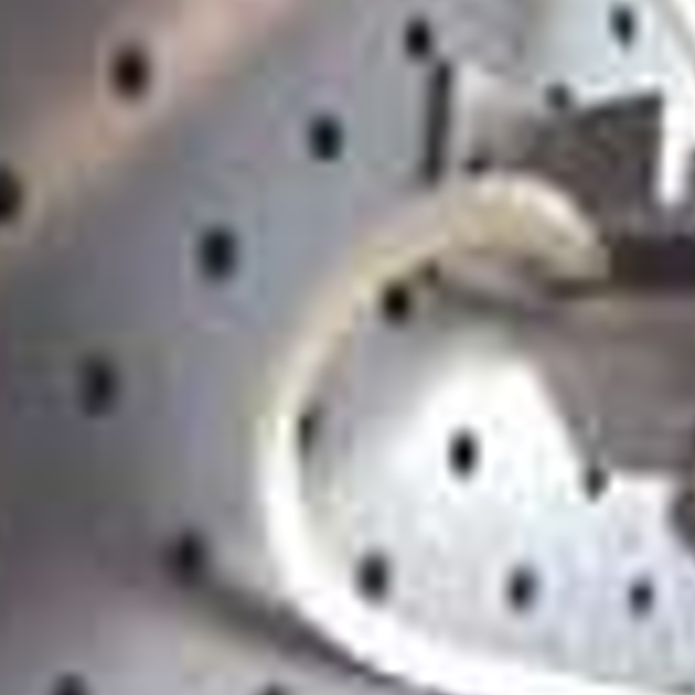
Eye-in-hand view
What is the distance between the camera and the spot at (x=379, y=572)? Tell me briefly. Somewhere near 188 mm.
Next: the spot at (x=16, y=507) or the spot at (x=529, y=411), which is closer to the camera? Tell me briefly. The spot at (x=16, y=507), it seems.
What is the direct line distance between the spot at (x=176, y=454) and the spot at (x=16, y=507)? Tell me briefly. About 25 mm apart.
Guess how far the spot at (x=411, y=37) is from the lens. Tell me briefly. It's about 201 mm away.
What's the distance to the spot at (x=37, y=261) from the camera position? Tell me briefly. I'd estimate 151 mm.
Find the distance between the spot at (x=272, y=122) and the camera. Tell me briefly. 173 mm or so.
